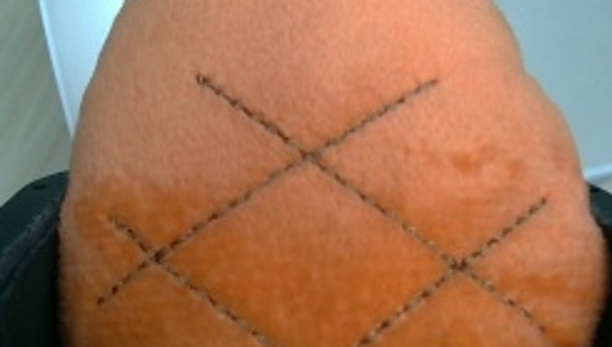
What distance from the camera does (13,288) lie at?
0.065m

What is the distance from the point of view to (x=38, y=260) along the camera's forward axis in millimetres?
71

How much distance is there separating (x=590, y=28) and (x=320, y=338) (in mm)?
192

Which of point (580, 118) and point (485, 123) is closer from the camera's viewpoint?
point (485, 123)

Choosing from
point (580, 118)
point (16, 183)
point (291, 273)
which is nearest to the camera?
point (291, 273)

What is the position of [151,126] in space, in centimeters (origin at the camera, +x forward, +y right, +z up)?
(6.6, -1.9, 0.6)

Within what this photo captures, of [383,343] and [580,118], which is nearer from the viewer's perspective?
[383,343]

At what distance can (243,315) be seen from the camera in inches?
2.44

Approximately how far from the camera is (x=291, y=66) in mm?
65

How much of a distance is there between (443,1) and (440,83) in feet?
0.041

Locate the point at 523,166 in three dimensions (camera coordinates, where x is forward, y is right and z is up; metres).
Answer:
(0.068, 0.026, 0.001)

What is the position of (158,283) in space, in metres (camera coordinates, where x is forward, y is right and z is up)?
(0.063, -0.018, -0.013)

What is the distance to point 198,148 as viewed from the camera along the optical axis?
6.4 cm

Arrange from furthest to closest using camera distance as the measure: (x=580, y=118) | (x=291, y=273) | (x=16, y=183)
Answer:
(x=16, y=183) → (x=580, y=118) → (x=291, y=273)

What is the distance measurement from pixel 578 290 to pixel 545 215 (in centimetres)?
1.0

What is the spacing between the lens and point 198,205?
0.064m

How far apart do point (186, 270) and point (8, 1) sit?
14.12 inches

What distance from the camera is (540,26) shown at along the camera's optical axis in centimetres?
22.9

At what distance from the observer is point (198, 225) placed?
0.208ft

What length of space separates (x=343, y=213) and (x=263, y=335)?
17mm

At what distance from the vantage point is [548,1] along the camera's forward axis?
22.5 cm
